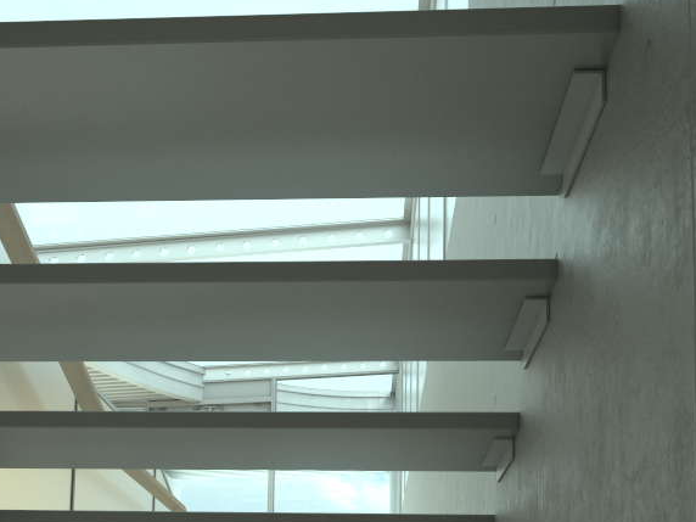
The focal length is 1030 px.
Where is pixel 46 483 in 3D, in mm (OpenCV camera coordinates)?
(-1108, 789, 3701)

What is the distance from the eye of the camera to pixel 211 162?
75.0 inches

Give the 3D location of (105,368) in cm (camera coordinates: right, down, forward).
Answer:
(-328, 140, 1406)

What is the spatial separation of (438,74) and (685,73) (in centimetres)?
50

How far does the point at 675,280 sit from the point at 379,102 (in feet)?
2.23

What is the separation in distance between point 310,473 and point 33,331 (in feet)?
45.1

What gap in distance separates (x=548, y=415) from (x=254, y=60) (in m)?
0.83

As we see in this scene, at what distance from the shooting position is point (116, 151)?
1.87 metres

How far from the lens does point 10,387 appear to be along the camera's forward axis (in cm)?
340

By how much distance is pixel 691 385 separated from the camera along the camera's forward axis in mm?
1093

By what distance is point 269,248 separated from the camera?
1147 centimetres

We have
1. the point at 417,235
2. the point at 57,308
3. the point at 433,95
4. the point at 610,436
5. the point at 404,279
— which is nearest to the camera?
the point at 610,436

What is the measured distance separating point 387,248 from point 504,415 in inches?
389

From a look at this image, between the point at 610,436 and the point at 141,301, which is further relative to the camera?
the point at 141,301

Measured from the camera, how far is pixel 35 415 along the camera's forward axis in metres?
2.39

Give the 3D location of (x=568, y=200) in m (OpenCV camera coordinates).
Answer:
(0.38, -0.09, 1.90)

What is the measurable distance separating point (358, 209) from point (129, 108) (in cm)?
946

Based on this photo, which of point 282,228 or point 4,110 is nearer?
point 4,110

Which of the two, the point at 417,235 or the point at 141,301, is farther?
the point at 417,235

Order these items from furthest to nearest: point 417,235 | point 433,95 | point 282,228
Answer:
point 282,228 > point 417,235 > point 433,95

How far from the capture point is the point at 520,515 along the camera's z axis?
227 centimetres

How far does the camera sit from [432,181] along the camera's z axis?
1.97 metres

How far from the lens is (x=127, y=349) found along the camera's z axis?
2350mm
